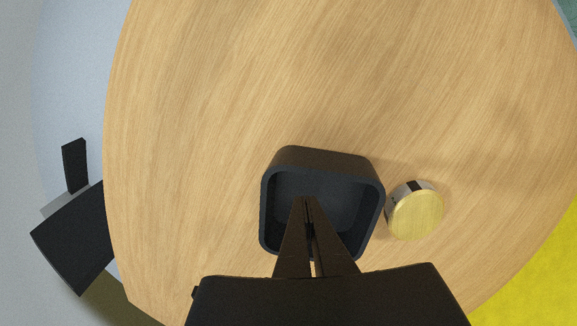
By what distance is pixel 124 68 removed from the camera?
0.801 feet

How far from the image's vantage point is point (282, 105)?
0.788ft

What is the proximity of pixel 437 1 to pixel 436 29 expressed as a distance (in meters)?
0.040

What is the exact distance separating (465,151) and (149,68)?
0.466 metres

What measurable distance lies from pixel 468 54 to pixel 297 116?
24.3cm

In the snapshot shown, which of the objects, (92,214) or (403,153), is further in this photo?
(92,214)

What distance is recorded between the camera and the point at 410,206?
0.748ft

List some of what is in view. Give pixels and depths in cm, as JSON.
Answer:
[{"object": "can", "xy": [413, 210], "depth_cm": 22.9}, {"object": "bin", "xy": [334, 195], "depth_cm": 27.3}]

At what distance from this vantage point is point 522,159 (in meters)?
0.202

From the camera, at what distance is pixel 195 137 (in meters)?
0.272

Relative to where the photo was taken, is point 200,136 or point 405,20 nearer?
point 405,20

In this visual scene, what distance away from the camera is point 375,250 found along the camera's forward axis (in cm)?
30.6

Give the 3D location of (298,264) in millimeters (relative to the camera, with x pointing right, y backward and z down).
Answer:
(4, -76, 39)

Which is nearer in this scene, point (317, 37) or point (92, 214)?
point (317, 37)

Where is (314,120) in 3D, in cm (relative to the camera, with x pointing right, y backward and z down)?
(3.0, -24.2, -4.9)

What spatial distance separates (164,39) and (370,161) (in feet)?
1.060

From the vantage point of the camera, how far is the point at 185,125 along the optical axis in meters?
0.268

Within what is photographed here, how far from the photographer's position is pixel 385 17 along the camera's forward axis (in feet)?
0.595
